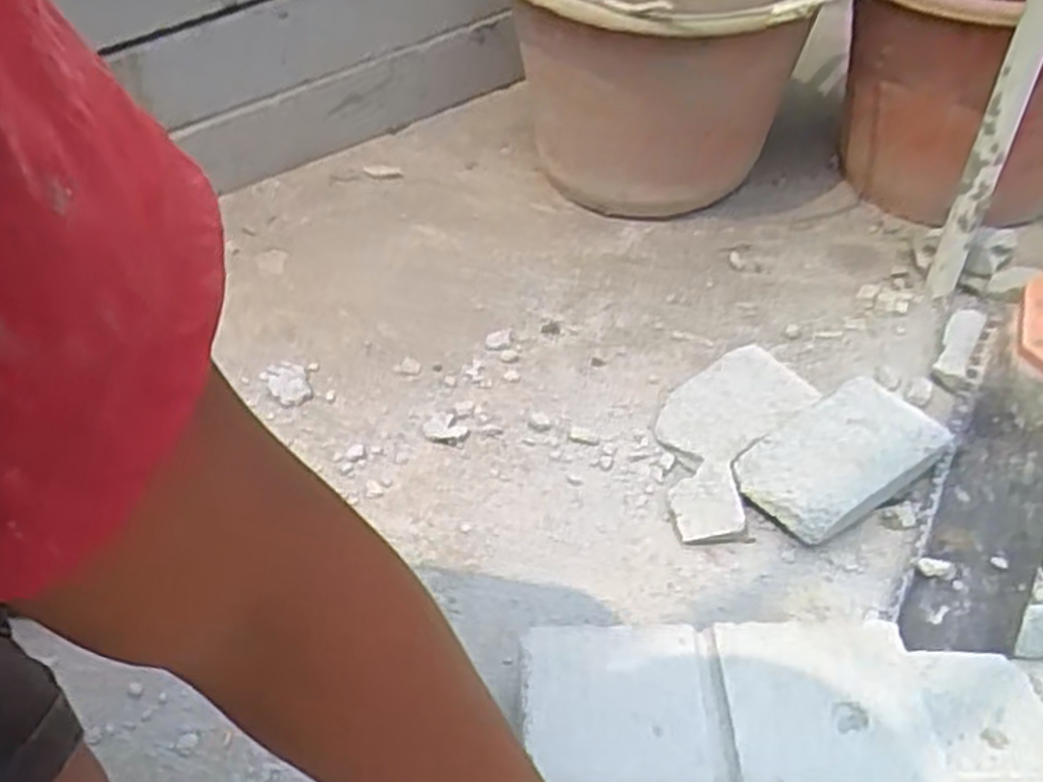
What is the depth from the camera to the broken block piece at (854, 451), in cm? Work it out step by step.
Opposite edges: (764, 515), (918, 407)
Actual span parallel to the image plane ≈ 12.7 cm
Span in pixels = √((918 − 764)² + (515 − 407)²) = 188 px
Focal length ≈ 890 px
Depth = focal length × actual span / span in pixels = 890 × 12.7 / 188 = 60.1 cm
